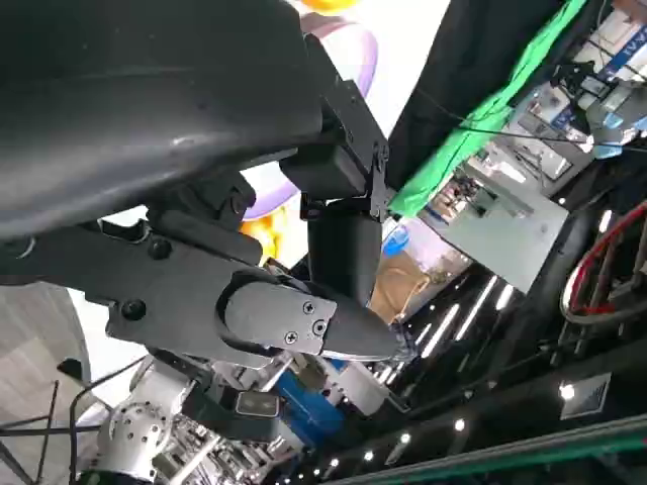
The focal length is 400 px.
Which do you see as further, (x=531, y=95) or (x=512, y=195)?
(x=512, y=195)

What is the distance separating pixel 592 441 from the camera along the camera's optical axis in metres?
2.08

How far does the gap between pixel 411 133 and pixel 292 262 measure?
41.9 centimetres

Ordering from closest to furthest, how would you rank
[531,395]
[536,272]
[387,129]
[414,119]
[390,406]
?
1. [387,129]
2. [414,119]
3. [536,272]
4. [531,395]
5. [390,406]

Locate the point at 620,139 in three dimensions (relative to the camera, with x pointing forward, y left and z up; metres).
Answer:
(1.143, -0.846, 0.304)

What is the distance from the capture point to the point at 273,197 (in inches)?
16.51

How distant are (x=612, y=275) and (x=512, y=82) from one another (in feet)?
11.97

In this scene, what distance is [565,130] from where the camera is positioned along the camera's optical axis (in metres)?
6.13

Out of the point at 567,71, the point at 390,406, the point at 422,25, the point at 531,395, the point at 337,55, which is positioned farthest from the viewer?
the point at 390,406

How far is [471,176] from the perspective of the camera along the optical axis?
1.51 meters

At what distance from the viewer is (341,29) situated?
10.97 inches

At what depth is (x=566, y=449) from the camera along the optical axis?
222.5cm

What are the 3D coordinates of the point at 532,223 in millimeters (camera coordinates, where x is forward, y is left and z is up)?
(1435, -736, 74)

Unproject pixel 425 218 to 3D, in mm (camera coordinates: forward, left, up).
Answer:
(5710, -1375, 364)

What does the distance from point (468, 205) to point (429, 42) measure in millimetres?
993

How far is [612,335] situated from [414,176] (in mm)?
2990

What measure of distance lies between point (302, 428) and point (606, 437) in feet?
14.63

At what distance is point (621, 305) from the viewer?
313.5 cm

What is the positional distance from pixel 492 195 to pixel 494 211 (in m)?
0.07

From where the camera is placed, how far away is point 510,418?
334.3 centimetres

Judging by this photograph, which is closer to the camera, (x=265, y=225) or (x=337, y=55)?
(x=337, y=55)

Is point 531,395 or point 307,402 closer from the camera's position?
point 531,395

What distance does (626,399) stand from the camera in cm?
248.6
